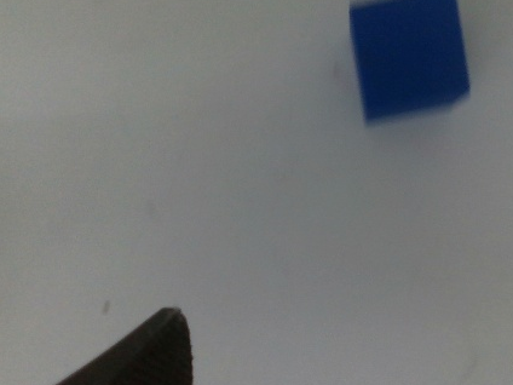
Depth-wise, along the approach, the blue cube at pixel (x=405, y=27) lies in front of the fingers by 173 millimeters.
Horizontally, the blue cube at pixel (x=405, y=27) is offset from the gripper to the right.
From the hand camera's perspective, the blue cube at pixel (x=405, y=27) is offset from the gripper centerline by 61 millimeters up.
